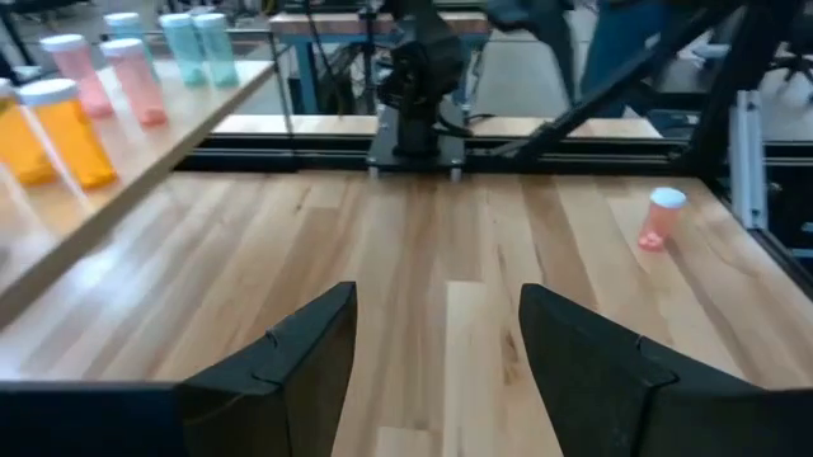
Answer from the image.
To line the gripper up with the pink bottle at (69, 48), it should move 29 centimetres left and 8 centimetres up.
Depth-wise, along the approach, the pink bottle at (69, 48) lies in front of the fingers by 26 centimetres.
The white cap at (667, 197) lies at roughly 40 centimetres from the camera.
